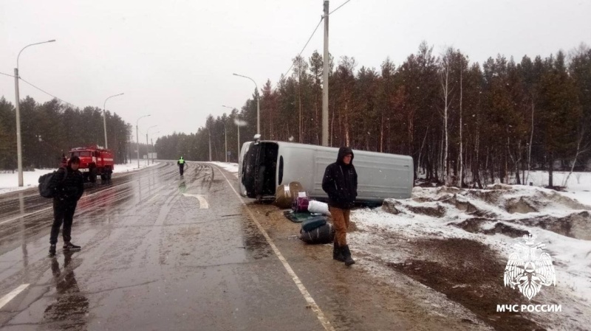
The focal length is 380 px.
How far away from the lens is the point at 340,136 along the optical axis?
140 feet

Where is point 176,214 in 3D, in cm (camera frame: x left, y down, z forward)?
(361, 149, 1166)

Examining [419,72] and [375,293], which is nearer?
[375,293]

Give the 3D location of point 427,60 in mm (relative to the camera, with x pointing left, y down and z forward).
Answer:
(-13623, -10837, 39500)

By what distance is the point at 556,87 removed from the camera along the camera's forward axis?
3603cm

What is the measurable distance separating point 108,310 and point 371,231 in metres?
6.26

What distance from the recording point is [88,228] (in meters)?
9.32

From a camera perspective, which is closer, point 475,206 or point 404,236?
point 404,236

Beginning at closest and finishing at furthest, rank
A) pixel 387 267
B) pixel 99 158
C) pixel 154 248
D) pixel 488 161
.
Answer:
pixel 387 267, pixel 154 248, pixel 99 158, pixel 488 161

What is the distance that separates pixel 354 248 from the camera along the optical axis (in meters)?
7.46

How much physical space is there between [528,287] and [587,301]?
0.67m

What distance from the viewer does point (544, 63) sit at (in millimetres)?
55312

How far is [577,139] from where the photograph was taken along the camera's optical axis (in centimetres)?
3922

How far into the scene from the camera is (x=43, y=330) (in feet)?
12.5

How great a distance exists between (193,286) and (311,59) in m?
39.7

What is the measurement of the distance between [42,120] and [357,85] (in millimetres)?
58386

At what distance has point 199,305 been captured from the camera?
14.7 feet

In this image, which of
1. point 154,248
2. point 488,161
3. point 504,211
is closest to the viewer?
point 154,248

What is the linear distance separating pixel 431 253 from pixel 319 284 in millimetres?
2936

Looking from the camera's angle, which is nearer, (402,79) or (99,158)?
(99,158)

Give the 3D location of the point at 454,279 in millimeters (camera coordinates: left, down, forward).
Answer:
(-2347, 1688, 5637)

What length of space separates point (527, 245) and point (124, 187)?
2026 centimetres

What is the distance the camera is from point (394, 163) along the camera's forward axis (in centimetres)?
1495
